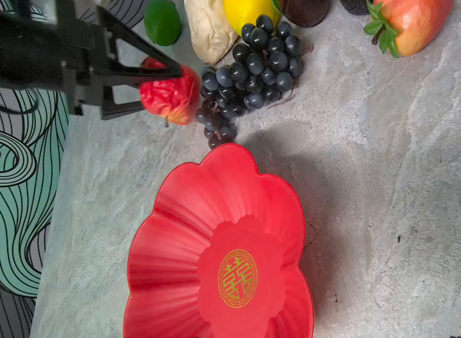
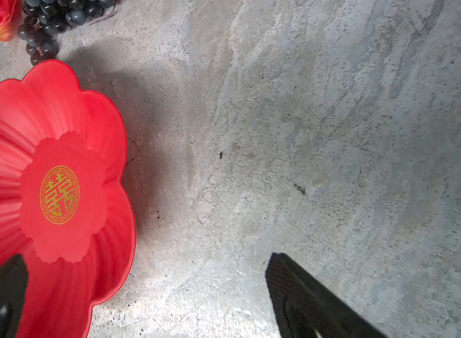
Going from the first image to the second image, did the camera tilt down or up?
down

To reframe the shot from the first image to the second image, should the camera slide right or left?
right

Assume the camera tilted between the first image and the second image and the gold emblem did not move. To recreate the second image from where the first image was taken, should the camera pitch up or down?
down

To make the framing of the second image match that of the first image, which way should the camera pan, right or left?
left

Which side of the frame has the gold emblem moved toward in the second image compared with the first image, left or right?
left

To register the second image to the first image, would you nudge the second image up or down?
down

